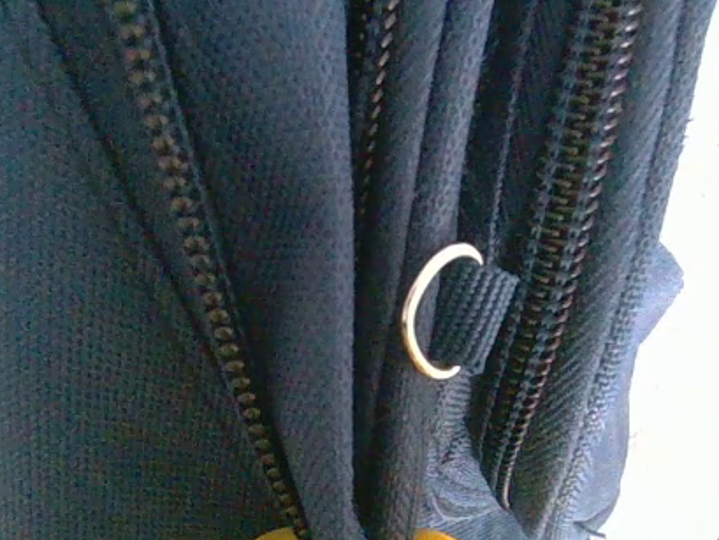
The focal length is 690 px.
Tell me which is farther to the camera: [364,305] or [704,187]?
[704,187]

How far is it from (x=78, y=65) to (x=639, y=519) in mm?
732

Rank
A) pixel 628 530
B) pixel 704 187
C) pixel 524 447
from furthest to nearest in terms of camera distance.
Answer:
pixel 704 187, pixel 628 530, pixel 524 447

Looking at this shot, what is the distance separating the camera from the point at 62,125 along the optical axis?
0.062 meters

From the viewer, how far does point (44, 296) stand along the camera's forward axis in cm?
6.7

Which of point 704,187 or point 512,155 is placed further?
point 704,187

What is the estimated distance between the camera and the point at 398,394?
7.1 cm

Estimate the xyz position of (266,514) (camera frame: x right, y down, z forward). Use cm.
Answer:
(-1.1, 2.8, 7.8)

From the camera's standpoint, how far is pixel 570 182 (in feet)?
0.256

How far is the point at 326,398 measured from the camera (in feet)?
0.205

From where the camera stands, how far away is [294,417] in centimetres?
6.4

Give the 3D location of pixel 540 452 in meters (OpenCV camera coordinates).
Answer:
(0.024, 0.024, 0.089)

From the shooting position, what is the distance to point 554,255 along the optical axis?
0.264 feet

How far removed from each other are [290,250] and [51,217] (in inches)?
0.91

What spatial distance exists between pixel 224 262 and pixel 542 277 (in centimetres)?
3.8

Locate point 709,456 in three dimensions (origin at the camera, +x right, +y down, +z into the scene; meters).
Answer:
(0.338, 0.180, 0.657)

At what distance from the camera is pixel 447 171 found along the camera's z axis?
0.227 feet

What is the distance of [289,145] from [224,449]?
0.035 m

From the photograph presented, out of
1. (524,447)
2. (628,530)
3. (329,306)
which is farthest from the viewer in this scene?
(628,530)

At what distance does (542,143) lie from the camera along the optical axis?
0.258 ft

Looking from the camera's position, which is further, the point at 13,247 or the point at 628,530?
the point at 628,530

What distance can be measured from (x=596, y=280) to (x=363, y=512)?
0.124 feet
